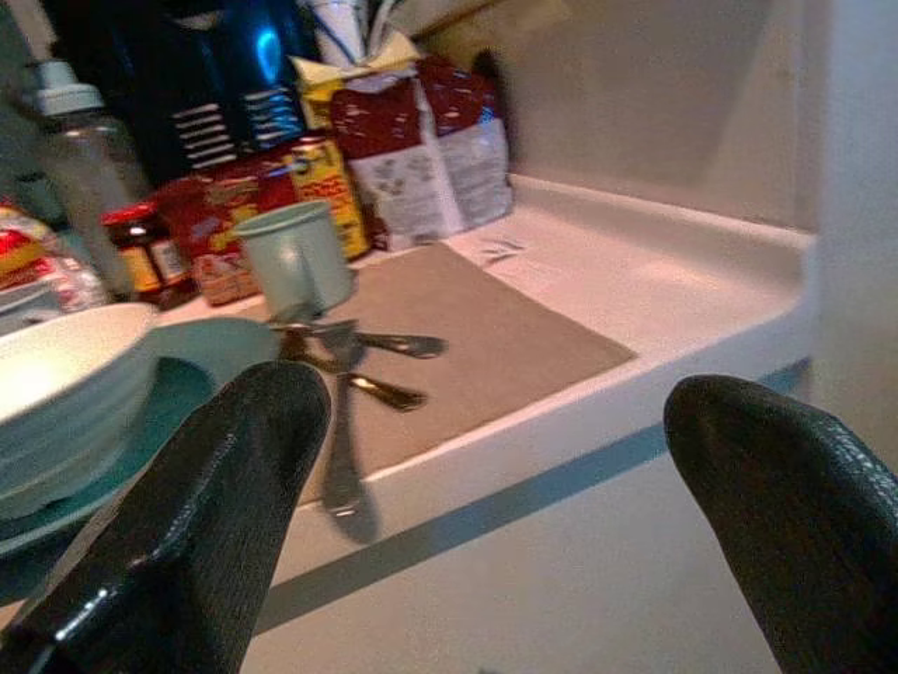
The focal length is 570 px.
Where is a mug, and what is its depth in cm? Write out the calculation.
Position in the image: (295, 256)
Endpoints: (255, 277), (341, 247)
Apparent size = sqrt((341 - 255)**2 + (277 - 247)**2) = 91 px
Actual size ~ 7.4 cm
Distance from the camera = focal length * actual size / apparent size = 570 * 7.4 / 91 = 46.4 cm
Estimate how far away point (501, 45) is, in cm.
54.5
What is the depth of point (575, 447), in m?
0.293
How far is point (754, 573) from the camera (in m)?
0.079
